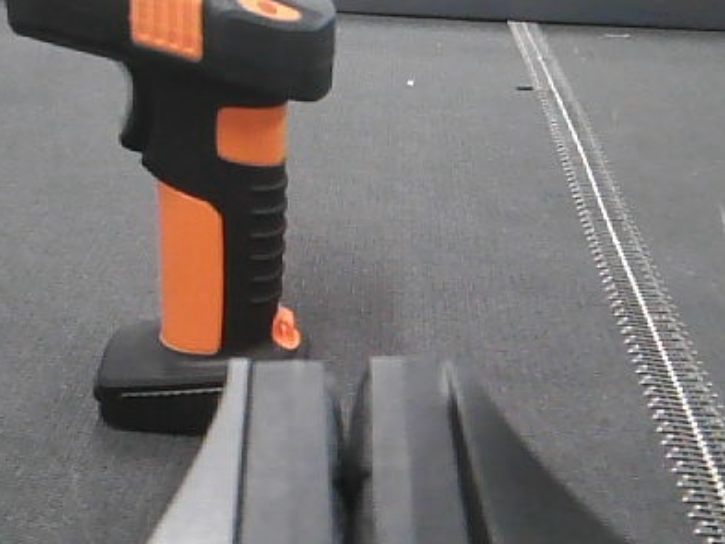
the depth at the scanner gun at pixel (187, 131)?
29.1 centimetres
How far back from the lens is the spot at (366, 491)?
9.3 centimetres
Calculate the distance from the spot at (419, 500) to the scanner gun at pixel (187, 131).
21.9 centimetres
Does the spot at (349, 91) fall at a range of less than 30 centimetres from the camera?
nope
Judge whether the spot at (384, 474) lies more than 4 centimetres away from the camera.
yep
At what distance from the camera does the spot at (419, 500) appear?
9.2 centimetres
